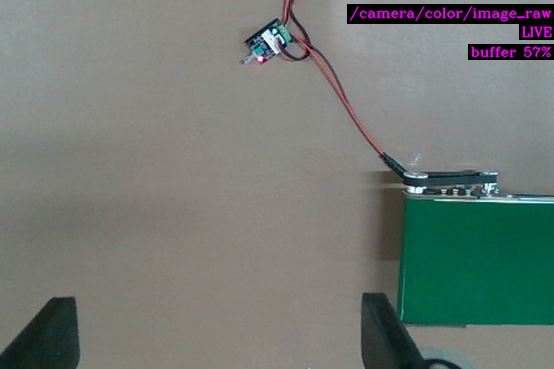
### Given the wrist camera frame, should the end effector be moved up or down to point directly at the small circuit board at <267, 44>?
I'd say up.

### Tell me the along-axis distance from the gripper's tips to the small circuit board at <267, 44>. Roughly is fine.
43 centimeters or so.

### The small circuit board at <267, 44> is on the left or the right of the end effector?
Should be right.

